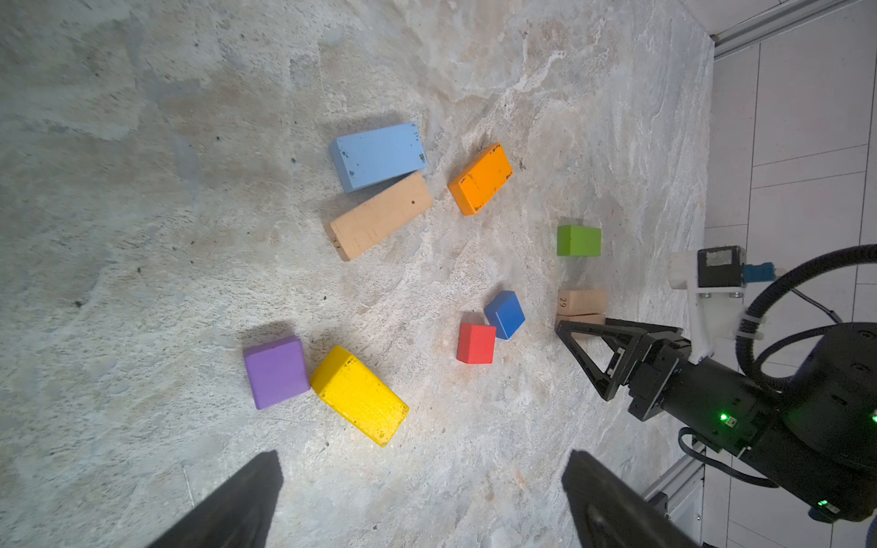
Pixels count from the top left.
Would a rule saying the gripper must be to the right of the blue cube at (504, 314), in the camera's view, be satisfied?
no
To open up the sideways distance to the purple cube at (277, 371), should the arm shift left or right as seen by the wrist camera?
right
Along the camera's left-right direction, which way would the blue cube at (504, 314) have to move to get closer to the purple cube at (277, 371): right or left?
left
